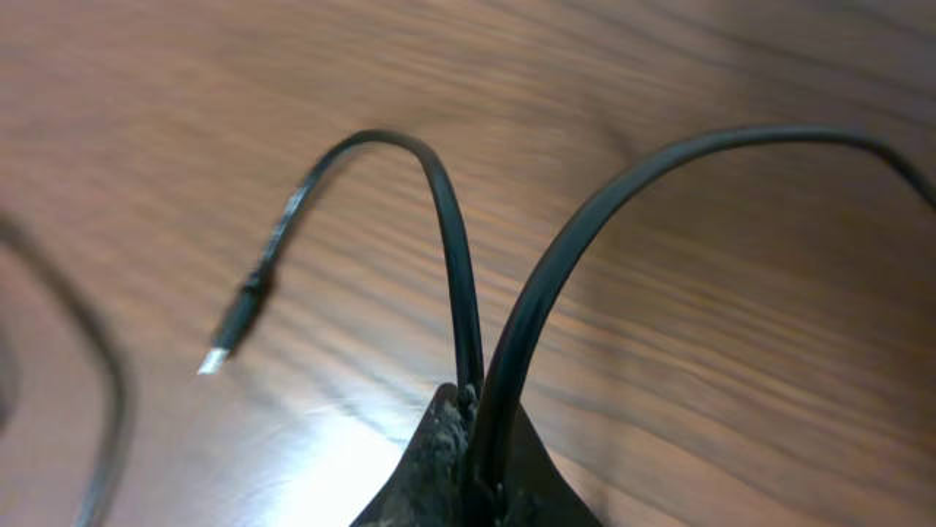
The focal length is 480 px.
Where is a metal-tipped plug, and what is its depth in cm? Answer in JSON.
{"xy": [244, 309], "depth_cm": 20.9}
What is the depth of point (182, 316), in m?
0.21
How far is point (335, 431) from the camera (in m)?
0.20
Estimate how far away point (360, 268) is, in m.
0.20
